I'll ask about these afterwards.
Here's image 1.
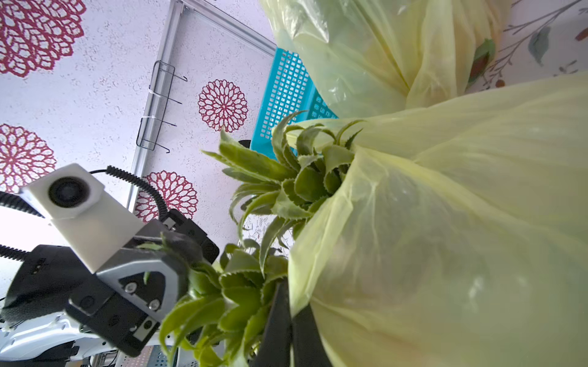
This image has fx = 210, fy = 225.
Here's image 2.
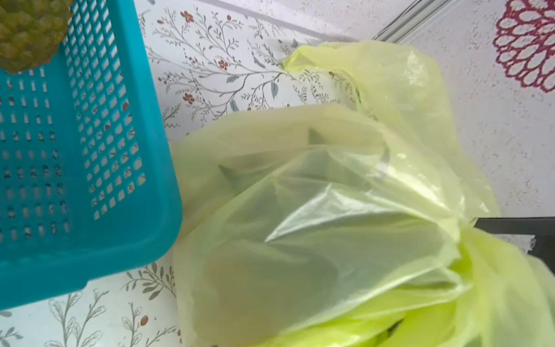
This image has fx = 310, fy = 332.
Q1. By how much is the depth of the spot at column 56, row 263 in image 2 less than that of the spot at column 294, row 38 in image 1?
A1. 4.0 centimetres

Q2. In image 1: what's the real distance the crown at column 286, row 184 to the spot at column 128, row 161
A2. 73.6 centimetres

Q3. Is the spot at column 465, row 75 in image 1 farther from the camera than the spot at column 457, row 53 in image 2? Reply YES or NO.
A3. NO

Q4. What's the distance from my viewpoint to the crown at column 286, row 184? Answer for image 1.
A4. 11.6 centimetres

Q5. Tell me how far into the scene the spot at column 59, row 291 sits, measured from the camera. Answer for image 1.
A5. 17.4 centimetres

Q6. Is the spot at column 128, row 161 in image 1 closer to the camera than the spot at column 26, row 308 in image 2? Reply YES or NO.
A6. NO

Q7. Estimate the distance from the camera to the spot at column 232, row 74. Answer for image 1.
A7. 72.6 centimetres

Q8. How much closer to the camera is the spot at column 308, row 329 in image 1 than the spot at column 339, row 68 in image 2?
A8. 51.3 centimetres

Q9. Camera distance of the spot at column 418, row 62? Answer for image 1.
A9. 16.6 centimetres

